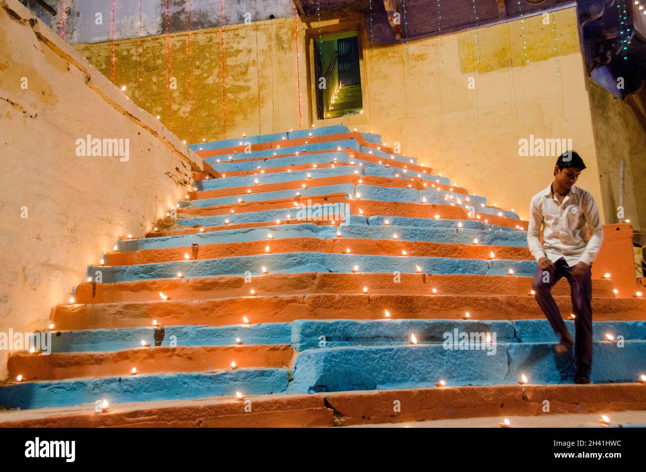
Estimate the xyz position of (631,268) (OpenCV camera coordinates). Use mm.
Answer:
(3529, 367, 5352)

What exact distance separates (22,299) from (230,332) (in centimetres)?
183

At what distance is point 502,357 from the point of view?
12.3 ft

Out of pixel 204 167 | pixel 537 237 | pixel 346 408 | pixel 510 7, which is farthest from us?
pixel 510 7

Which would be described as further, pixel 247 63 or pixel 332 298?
pixel 247 63

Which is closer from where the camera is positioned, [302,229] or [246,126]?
[302,229]

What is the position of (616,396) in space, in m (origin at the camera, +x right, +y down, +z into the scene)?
(2.14, 1.17, 3.42)

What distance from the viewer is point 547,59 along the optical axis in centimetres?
926

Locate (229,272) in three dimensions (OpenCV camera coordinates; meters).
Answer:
(-0.94, 0.37, 4.71)

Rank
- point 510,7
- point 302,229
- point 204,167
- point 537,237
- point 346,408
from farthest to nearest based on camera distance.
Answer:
point 510,7 → point 204,167 → point 302,229 → point 537,237 → point 346,408

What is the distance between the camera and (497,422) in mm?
3010

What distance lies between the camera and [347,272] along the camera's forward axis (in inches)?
185

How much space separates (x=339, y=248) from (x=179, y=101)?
7910 millimetres

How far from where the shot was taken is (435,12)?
10266 mm

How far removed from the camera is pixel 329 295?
402 centimetres

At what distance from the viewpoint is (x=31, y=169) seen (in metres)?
4.32

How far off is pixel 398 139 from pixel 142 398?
809 cm

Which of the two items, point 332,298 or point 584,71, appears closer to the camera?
point 332,298

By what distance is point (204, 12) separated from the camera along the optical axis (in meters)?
11.3

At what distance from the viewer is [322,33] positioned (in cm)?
1086

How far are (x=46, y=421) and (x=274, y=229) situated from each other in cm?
280

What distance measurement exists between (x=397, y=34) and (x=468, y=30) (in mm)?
1486

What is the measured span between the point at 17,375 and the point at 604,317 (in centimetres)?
528
